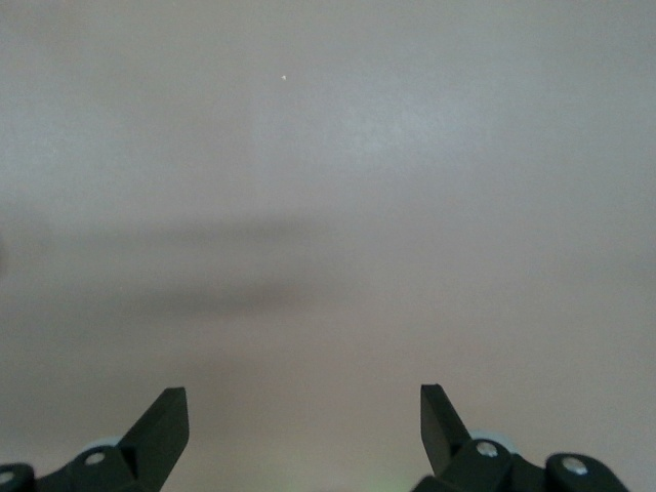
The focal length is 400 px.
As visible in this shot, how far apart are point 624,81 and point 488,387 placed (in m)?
0.481

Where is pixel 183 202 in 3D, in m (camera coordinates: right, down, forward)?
(-0.210, -0.065, 0.567)

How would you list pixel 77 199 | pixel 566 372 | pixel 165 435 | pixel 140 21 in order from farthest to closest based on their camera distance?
pixel 566 372
pixel 77 199
pixel 140 21
pixel 165 435

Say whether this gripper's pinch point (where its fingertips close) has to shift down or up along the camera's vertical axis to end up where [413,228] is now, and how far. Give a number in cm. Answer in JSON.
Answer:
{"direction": "up", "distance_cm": 8.8}

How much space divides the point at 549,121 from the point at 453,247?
21.7 centimetres

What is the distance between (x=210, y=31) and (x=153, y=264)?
336 millimetres

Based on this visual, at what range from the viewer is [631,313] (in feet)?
1.964

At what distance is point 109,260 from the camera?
23.02 inches

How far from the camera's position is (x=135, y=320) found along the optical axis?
0.602m

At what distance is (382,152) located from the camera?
1.815ft

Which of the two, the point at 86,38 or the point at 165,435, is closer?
the point at 165,435

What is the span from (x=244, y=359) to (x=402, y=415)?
10.52 inches

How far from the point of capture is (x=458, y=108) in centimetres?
54.3

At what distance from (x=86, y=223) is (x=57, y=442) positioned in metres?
0.371

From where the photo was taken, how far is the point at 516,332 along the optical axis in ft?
1.986

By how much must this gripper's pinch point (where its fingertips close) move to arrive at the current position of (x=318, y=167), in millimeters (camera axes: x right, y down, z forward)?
(-6, -172, 393)

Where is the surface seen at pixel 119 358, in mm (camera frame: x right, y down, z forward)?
(-329, 173, 614)

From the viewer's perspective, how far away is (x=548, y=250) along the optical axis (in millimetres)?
581

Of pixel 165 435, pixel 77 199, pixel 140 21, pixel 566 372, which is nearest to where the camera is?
pixel 165 435

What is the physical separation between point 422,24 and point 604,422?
673 mm

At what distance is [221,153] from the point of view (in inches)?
21.80

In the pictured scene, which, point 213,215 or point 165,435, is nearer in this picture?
point 165,435

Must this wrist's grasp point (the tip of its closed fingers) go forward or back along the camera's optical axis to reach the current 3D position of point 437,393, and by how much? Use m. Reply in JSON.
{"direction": "back", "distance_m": 0.027}

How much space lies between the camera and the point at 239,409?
63.1cm

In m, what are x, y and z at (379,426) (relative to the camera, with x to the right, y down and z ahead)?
(0.079, 0.289, 0.637)

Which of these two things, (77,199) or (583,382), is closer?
(77,199)

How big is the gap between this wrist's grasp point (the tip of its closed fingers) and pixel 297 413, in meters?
0.514
